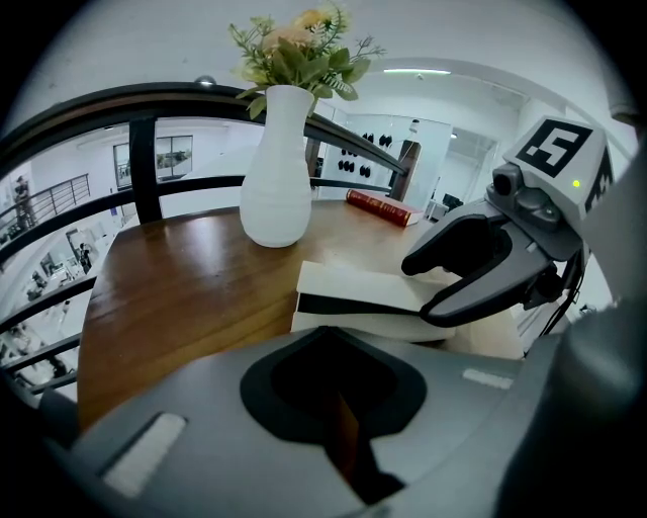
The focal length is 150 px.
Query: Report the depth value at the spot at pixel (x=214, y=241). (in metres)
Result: 0.195 m
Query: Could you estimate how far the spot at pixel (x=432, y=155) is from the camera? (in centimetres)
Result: 227.3 cm
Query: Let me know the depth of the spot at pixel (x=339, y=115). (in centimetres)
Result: 299.1 cm
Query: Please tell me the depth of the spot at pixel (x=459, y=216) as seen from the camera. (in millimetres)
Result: 122 mm
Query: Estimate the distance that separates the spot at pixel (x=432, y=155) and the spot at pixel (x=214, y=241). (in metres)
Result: 3.600 m
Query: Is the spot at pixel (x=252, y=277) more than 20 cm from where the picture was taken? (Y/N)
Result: N
